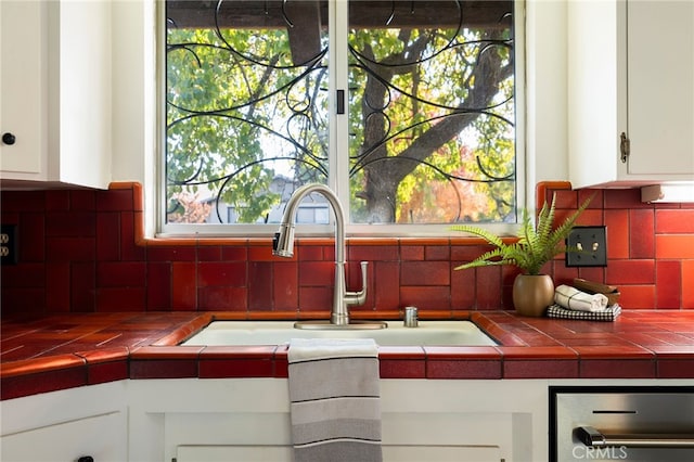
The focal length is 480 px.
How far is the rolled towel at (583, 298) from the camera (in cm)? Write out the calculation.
Opposite edges: (554, 294), (607, 307)
True size ≈ 15.6 cm
Size in pixels = √((607 - 554)² + (307 - 294)²) = 55 px
Distance from the camera = focal length · true size / size in pixels = 480 · 15.6 / 55 = 136.1 cm
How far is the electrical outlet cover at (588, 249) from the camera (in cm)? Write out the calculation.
Opposite edges: (565, 254), (607, 253)
True size ≈ 13.4 cm
Size in pixels = √((607 - 565)² + (254 - 253)²) = 42 px
Distance from the camera = focal length · true size / size in pixels = 480 · 13.4 / 42 = 153.1 cm
